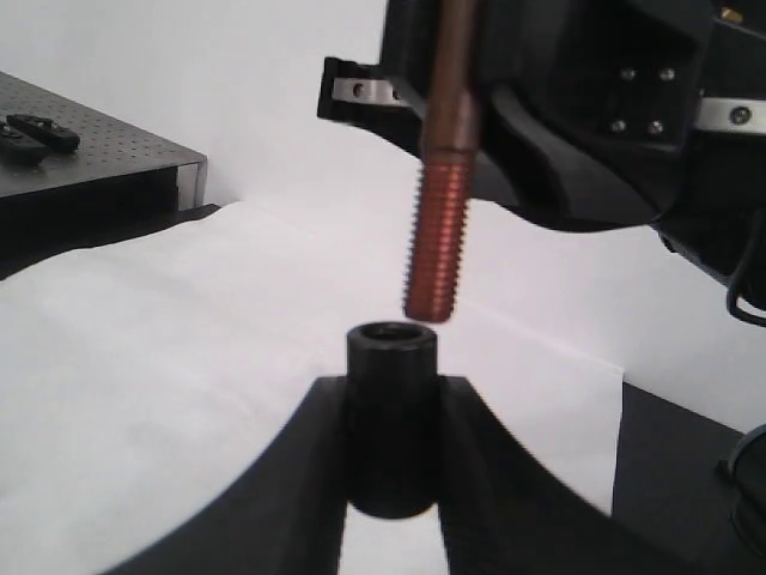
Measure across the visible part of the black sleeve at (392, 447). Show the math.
Real size: about 3.5 cm
Endpoints: (392, 322), (392, 518)
Apparent size = 518 - 322 = 196 px
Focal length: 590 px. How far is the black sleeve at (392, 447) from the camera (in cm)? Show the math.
Depth = focal length * real size / apparent size = 590 * 3.5 / 196 = 10.5 cm
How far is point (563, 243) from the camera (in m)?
0.70
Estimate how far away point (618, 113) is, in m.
0.12
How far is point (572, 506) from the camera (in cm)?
7.2
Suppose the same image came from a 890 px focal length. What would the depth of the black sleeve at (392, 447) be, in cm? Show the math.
Depth = focal length * real size / apparent size = 890 * 3.5 / 196 = 15.9 cm
